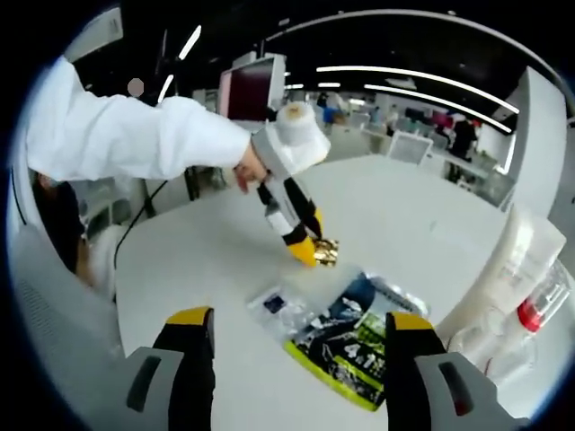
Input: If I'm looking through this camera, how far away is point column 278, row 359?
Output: 154 millimeters
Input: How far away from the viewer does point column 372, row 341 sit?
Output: 166 millimeters
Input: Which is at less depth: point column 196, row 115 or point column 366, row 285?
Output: Point column 196, row 115
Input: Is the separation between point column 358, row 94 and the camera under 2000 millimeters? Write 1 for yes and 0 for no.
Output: 0
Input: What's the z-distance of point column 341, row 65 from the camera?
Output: 3031 millimeters
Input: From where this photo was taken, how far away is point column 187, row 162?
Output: 178 millimeters
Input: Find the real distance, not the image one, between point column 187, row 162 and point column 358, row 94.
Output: 4415 millimeters
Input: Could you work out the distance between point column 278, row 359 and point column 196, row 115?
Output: 266 millimeters
